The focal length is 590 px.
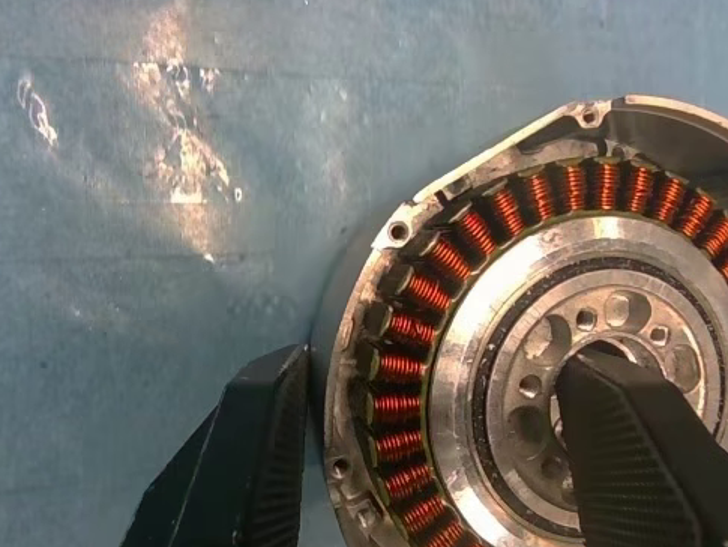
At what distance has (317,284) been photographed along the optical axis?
11.0 cm

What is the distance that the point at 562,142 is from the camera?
0.108m

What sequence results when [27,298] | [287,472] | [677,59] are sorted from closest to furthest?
[287,472], [27,298], [677,59]

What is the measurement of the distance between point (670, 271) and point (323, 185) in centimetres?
6.4

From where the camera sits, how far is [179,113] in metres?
0.104

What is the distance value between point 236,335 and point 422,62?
0.064 metres

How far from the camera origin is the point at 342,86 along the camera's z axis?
0.373 ft

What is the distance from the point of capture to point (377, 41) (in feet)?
0.382

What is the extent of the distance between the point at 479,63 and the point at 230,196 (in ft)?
0.186

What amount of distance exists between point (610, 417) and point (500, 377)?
2.2cm

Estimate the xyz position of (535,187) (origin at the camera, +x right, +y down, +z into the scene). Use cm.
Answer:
(2.9, -1.4, 10.1)

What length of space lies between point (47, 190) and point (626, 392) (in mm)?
95

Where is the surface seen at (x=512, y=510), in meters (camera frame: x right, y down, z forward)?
(0.026, 0.041, 0.101)

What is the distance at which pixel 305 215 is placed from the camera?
0.109 m

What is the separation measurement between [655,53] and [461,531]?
0.112 metres

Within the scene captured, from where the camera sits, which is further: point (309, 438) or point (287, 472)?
point (309, 438)

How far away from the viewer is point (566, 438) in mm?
94

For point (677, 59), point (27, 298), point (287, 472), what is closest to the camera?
point (287, 472)

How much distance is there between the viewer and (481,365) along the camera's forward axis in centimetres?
9.8

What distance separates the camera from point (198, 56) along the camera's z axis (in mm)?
105

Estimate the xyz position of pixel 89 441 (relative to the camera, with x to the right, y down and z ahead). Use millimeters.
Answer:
(-47, 29, 100)
